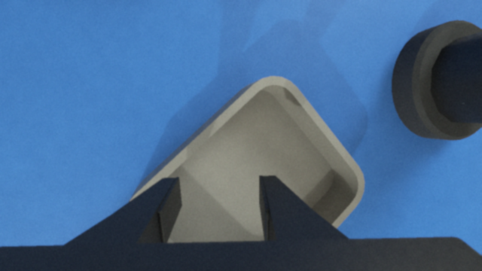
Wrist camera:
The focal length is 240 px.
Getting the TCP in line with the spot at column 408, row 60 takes 13cm to the right and 6cm up.
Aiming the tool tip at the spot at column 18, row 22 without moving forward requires 11cm to the left and 8cm up.
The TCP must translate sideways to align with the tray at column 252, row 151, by 2cm to the right.
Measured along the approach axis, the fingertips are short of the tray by 5cm.
